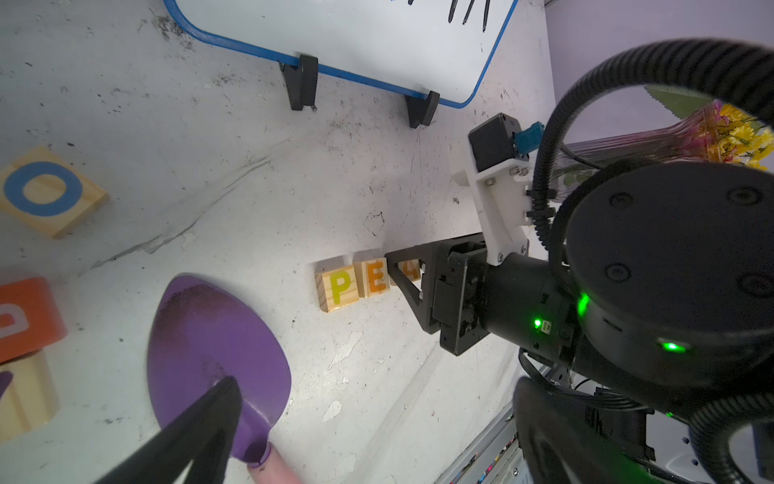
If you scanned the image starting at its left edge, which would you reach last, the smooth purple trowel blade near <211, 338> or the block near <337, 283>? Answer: the block
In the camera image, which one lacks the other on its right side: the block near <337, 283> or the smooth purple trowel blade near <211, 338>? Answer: the block
